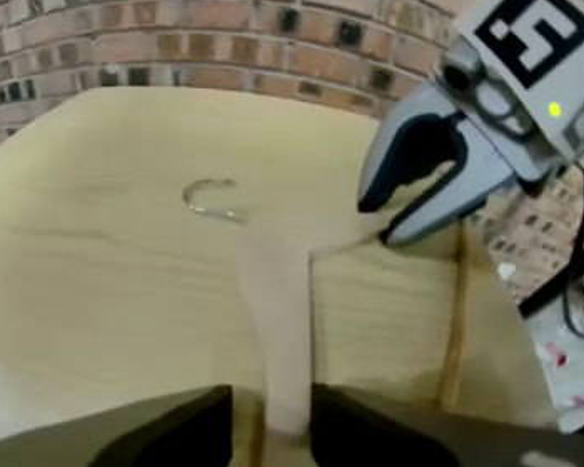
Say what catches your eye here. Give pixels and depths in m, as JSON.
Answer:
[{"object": "hook", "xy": [209, 212], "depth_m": 0.179}]

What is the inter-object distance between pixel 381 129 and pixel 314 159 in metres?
0.088

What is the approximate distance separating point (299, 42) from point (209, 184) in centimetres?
34.0

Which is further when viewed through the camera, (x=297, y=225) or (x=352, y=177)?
(x=352, y=177)

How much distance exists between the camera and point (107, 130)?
253mm

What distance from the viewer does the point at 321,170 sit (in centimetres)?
25.6

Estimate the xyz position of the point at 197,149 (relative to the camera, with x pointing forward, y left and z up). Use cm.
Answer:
(24.7, 9.5, 8.9)

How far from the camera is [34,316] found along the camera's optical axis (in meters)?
0.091

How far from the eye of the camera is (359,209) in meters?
0.211

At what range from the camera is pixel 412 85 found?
41.9cm

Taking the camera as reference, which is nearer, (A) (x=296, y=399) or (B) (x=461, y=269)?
(A) (x=296, y=399)

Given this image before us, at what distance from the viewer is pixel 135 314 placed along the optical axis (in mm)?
110

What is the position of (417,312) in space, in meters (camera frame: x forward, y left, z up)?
(0.154, -0.084, -0.050)

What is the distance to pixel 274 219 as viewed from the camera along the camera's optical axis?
0.530ft

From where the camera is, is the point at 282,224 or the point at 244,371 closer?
the point at 244,371

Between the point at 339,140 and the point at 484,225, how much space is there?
57.3 cm

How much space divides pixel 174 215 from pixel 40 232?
0.101 metres

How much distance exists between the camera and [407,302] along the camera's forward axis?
158mm
